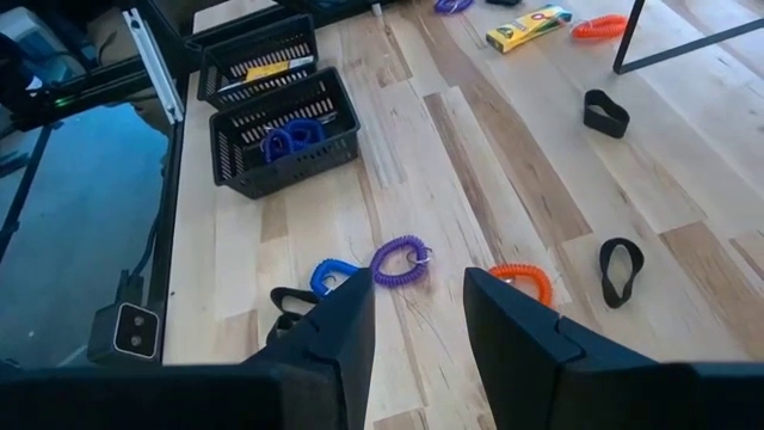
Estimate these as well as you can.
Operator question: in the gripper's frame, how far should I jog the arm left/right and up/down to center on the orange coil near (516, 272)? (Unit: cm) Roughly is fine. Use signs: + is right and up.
+9, -10
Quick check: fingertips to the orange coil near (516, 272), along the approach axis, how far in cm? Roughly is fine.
19
